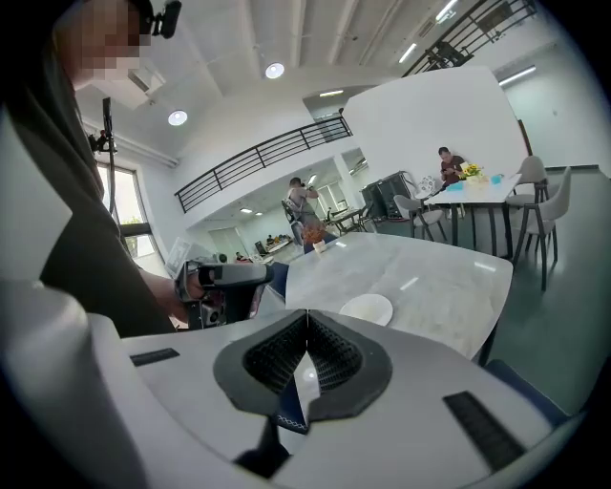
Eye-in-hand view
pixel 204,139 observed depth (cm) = 354
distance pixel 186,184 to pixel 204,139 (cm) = 158
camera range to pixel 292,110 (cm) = 374
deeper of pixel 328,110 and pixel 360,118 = pixel 328,110
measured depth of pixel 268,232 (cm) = 720
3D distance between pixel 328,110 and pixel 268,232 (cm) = 634
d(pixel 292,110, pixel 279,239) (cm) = 556
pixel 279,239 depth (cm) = 731
